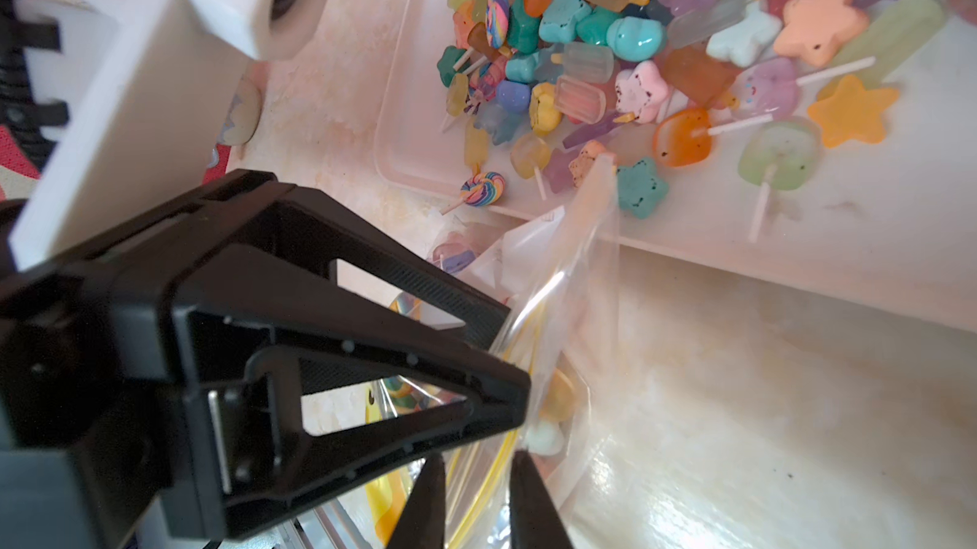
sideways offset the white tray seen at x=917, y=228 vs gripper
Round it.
Maybe 13 cm to the right.
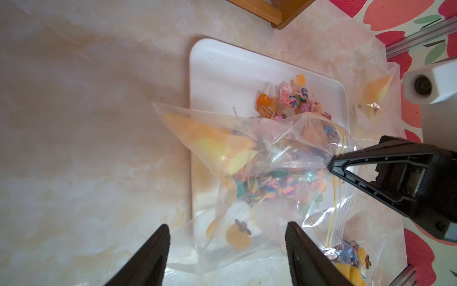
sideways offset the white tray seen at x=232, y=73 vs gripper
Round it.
Maybe 1 cm to the right.
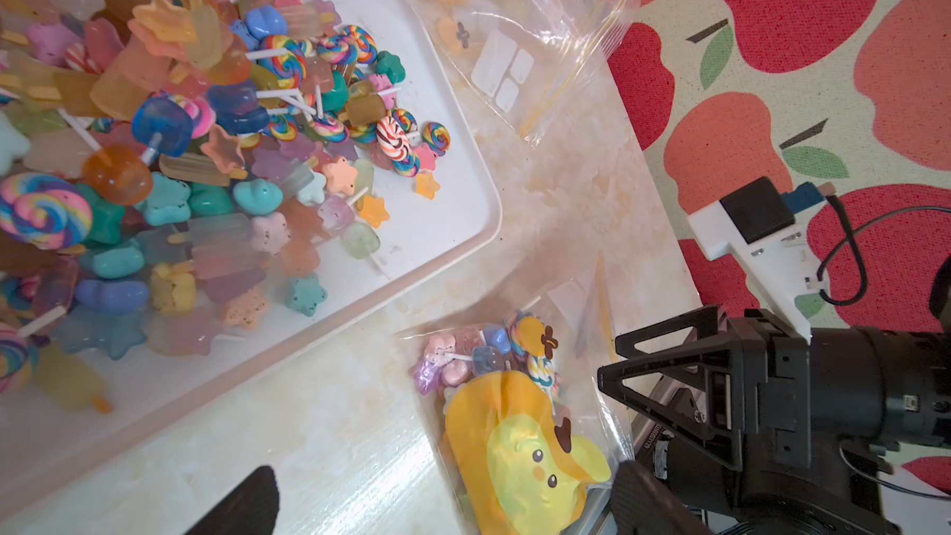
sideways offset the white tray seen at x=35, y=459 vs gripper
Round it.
Maybe 16 cm to the left.
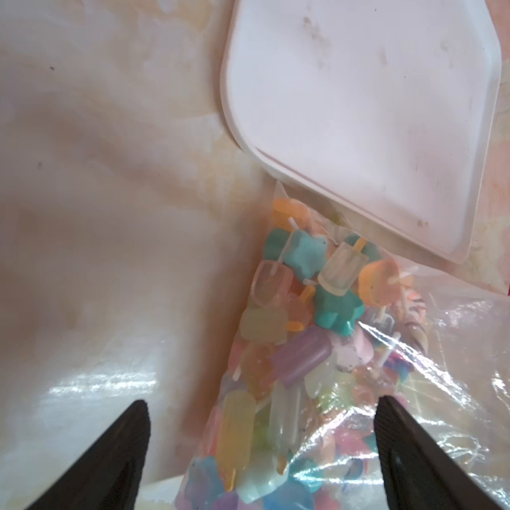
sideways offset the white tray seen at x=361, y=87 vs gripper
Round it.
Maybe 8 cm to the right.
